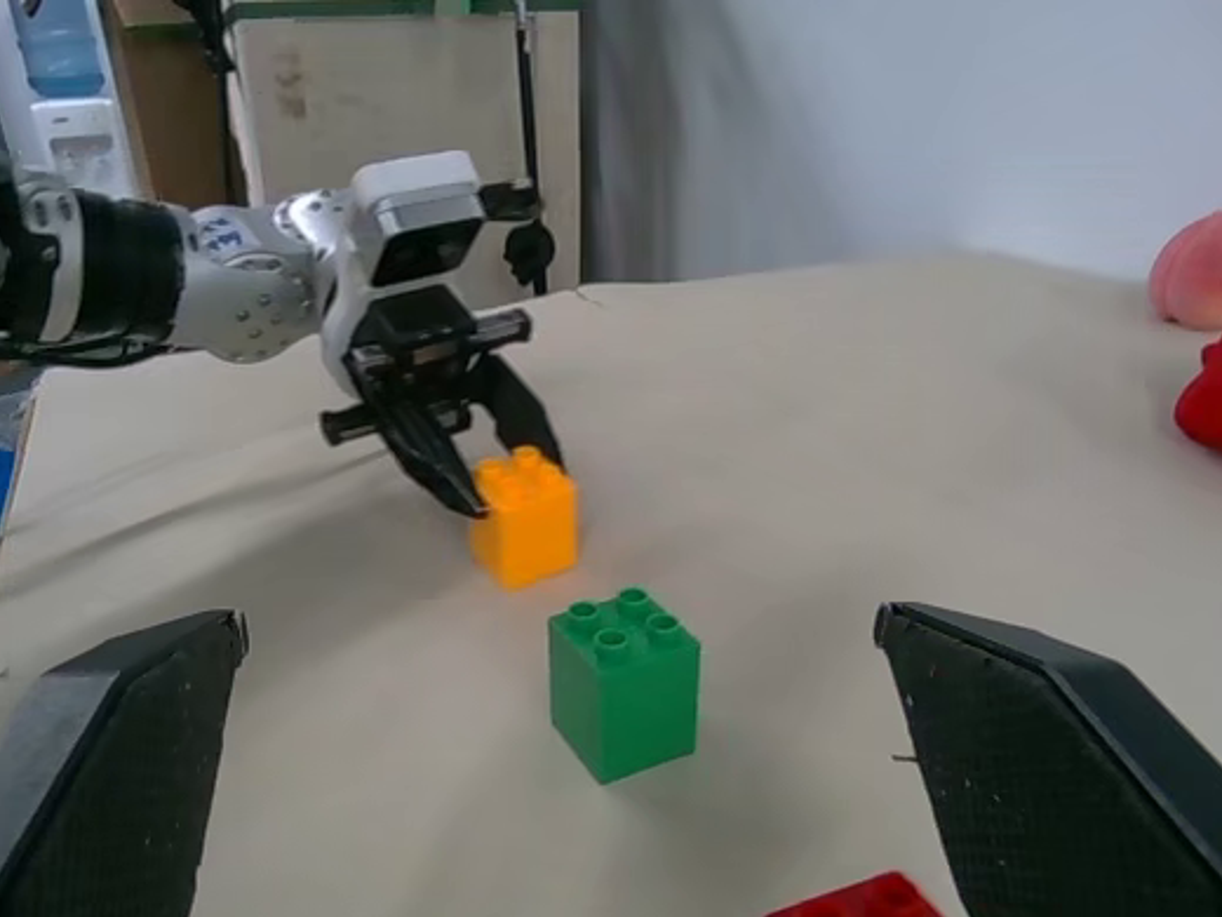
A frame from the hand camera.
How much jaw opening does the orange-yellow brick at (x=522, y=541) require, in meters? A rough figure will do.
0.03 meters.
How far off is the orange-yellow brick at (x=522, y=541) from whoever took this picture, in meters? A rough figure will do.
0.34 meters.
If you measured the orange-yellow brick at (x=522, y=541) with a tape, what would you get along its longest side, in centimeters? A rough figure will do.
5 centimeters.
